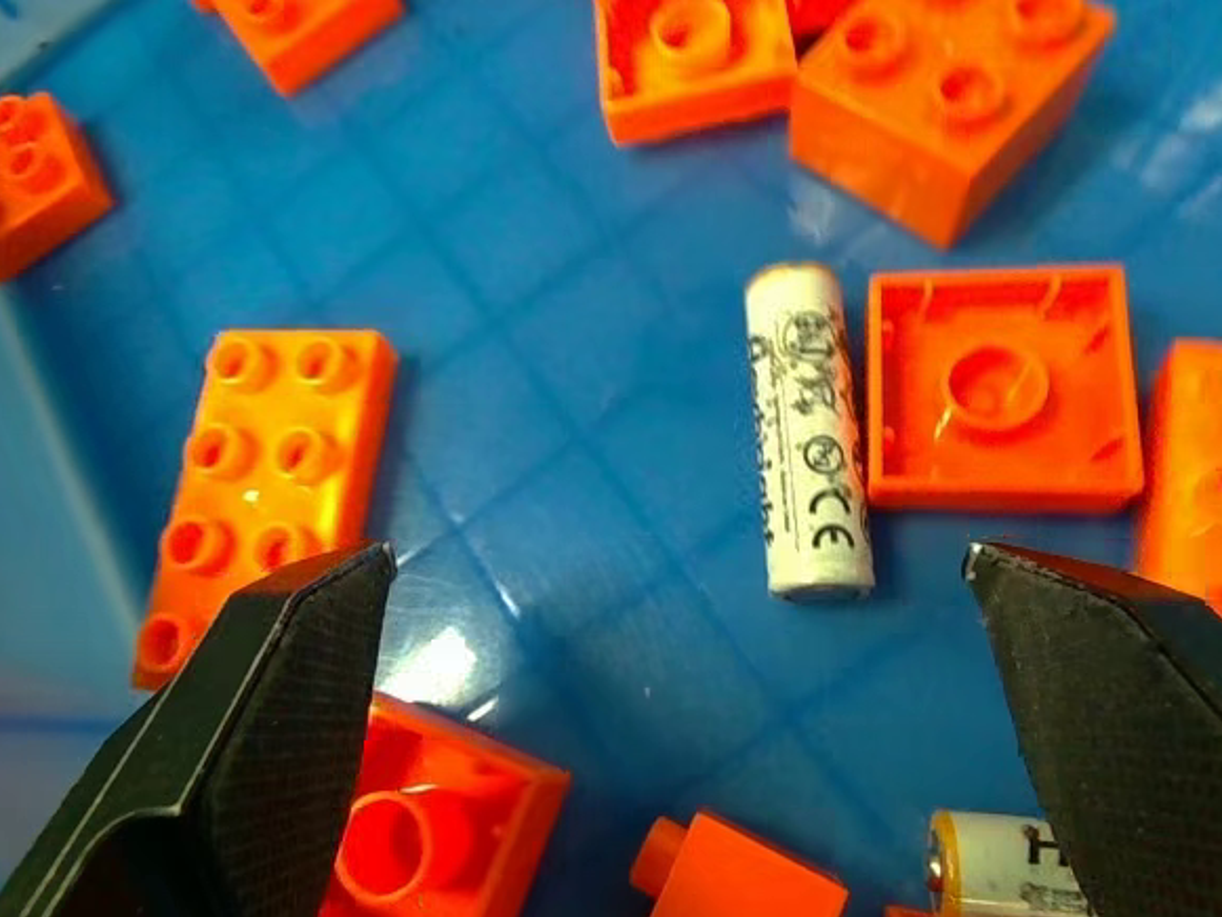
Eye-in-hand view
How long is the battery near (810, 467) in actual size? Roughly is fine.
0.05 metres
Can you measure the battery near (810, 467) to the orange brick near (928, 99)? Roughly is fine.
0.06 metres
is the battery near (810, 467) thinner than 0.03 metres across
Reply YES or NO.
YES
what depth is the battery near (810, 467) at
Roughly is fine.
0.12 metres
